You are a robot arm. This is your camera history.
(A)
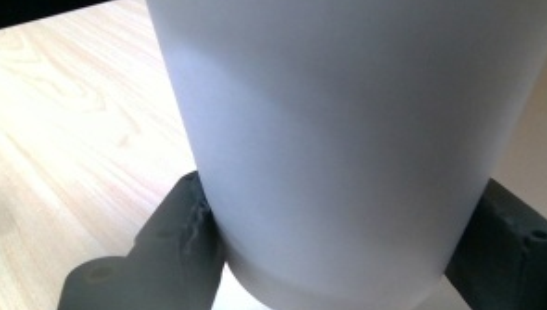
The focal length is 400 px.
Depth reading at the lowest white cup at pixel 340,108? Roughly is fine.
5 centimeters, roughly.

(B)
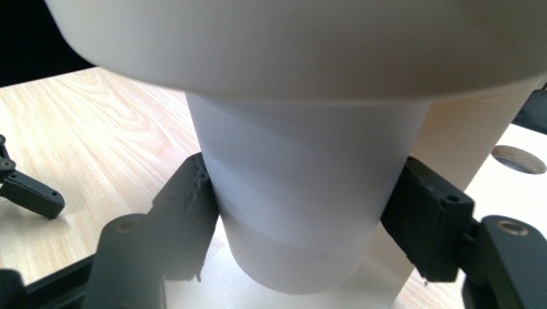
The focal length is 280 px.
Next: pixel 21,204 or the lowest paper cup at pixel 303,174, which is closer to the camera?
The lowest paper cup at pixel 303,174 sits closer.

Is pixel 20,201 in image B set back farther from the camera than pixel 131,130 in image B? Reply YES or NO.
NO

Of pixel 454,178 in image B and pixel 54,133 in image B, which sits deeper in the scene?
Pixel 54,133 in image B sits farther back.

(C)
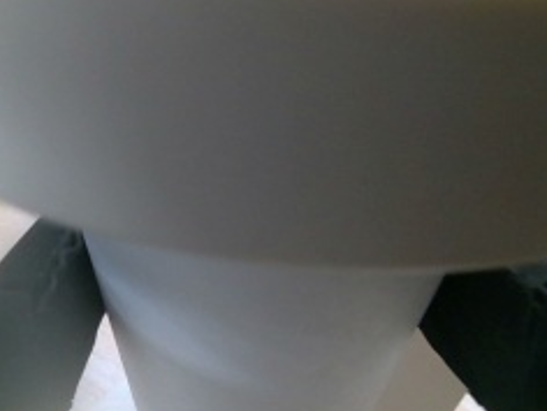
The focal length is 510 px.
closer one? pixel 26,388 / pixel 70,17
Going with pixel 70,17.

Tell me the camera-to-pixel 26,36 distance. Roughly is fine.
Roughly 3 centimeters from the viewpoint.

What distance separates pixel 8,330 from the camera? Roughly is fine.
About 6 centimeters from the camera.

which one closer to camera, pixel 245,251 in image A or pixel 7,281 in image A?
Pixel 245,251 in image A.

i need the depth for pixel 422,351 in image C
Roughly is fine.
The depth is 15 centimeters.

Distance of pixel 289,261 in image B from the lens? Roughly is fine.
Its depth is about 8 centimeters.

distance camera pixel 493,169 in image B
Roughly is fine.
29 centimeters.

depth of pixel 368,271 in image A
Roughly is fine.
It's roughly 7 centimeters from the lens.

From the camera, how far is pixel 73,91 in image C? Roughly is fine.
Depth: 4 centimeters.

